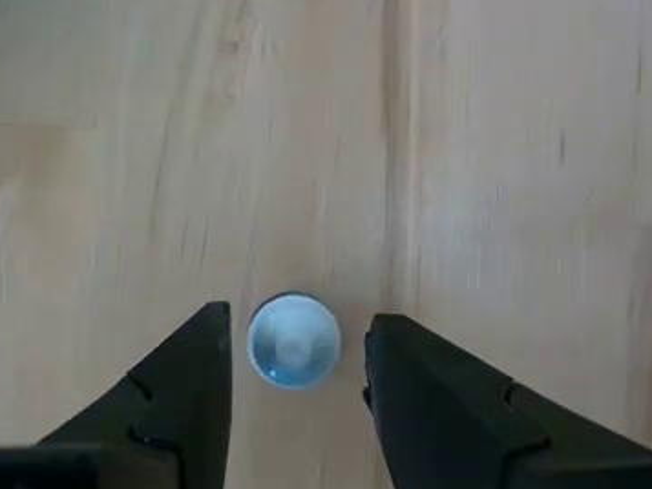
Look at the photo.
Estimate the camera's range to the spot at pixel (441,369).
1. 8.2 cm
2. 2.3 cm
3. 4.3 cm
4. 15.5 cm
1
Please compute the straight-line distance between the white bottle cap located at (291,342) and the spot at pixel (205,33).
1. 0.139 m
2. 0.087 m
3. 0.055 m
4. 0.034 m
2
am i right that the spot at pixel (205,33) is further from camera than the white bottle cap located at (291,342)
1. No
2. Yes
2
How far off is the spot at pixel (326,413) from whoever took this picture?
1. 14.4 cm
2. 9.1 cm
1
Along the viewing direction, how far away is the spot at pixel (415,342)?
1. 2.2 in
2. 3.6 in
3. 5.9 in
2
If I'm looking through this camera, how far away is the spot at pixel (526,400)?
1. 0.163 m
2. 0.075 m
2
